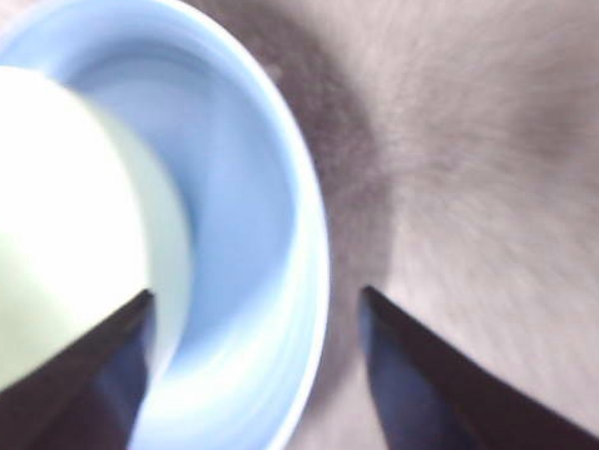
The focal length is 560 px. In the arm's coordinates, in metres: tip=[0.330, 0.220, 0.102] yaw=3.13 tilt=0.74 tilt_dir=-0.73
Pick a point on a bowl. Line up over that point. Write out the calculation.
Bowl: pixel (8, 250)
Going straight down, the gripper lands at: (378, 281)
Offset right in the picture ≈ -0.151 m
Offset up in the picture ≈ 0.006 m
Picture right, in the arm's axes = (cos(yaw), sin(yaw)) = (cos(3.13), sin(3.13)) = (-1.000, 0.012)
Picture up, in the arm's axes = (-sin(yaw), cos(yaw)) = (-0.012, -1.000)
Move = offset right × picture right + offset up × picture up = -0.151 × (-1.000, 0.012) + 0.006 × (-0.012, -1.000) = (0.151, -0.008) m
Goal = tip + move = (0.330, 0.220) + (0.151, -0.008) = (0.481, 0.212) m
Distance to move = √(0.151² + (-0.008)²) = 0.151 m
Lined up already (within 0.02 m)? 0.151 ≥ 0.02, so no
